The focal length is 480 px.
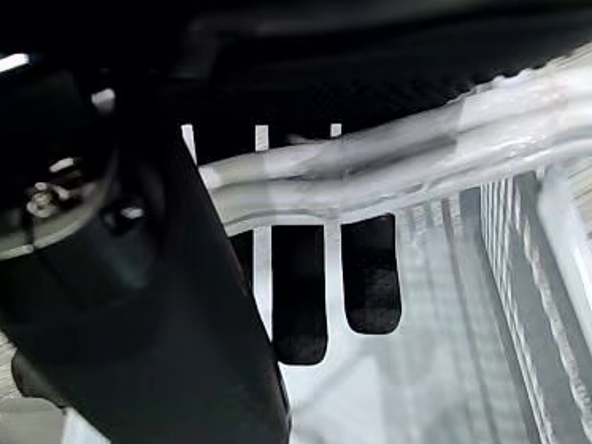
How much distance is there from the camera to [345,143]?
0.10 metres

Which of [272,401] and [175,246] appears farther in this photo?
[272,401]

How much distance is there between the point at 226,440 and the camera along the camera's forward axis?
72 millimetres

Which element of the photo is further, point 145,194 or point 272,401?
point 272,401

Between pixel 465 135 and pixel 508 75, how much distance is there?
0.153 ft

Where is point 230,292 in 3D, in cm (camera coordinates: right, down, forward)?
(-0.8, 0.9, 6.0)

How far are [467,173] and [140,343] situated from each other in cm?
8.6

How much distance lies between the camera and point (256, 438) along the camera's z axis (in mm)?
75

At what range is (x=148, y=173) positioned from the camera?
5.0 centimetres

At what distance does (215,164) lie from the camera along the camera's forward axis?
9.3 cm

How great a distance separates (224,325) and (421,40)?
0.04 m

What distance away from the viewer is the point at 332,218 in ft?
0.32

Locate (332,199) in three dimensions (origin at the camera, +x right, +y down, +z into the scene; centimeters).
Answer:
(0.7, -0.4, 9.4)

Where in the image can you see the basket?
(583, 401)

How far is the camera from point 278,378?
7.6 centimetres

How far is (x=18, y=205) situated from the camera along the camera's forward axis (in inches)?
1.86

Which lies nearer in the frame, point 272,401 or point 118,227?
point 118,227
